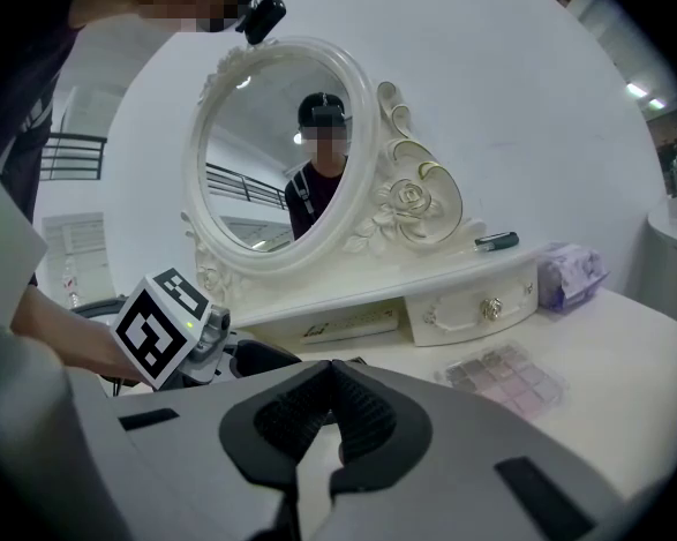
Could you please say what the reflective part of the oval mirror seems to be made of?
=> Glass
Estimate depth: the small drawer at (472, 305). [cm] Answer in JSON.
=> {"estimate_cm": 16.0}
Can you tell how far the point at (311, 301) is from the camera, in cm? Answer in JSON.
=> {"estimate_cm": 22.3}
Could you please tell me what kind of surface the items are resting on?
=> They are resting on a white vanity table.
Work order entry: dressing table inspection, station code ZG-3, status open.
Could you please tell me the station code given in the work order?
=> ZG-3
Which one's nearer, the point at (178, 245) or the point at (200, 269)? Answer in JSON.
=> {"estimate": "point at (200, 269)"}
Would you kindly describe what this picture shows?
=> A gripper is held in front of an ornate dressing table with an oval mirror reflecting a person in a dark cap, with a few small items laid out nearby.
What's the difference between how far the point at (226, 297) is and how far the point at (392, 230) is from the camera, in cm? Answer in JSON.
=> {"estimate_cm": 12.7}
